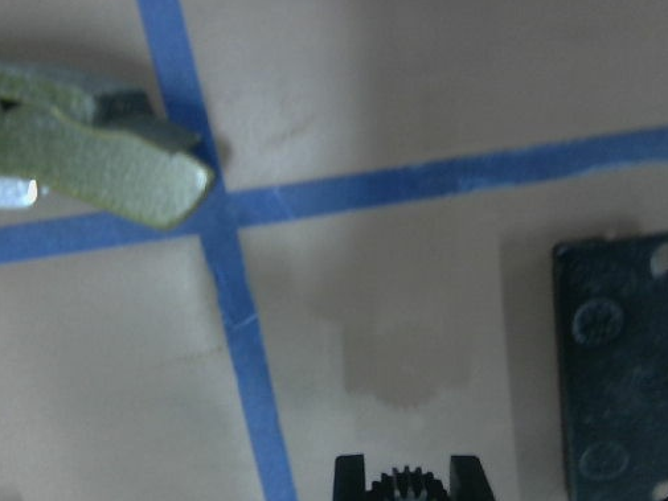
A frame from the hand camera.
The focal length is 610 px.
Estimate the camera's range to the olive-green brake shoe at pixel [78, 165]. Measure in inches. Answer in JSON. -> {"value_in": 5.4}
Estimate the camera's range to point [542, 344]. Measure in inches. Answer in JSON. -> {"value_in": 6.8}
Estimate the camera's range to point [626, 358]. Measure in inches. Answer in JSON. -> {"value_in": 6.4}
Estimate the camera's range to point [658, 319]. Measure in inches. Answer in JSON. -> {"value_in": 6.3}
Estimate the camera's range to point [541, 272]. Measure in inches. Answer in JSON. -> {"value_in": 6.6}
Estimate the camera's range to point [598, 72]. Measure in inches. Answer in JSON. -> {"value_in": 6.0}
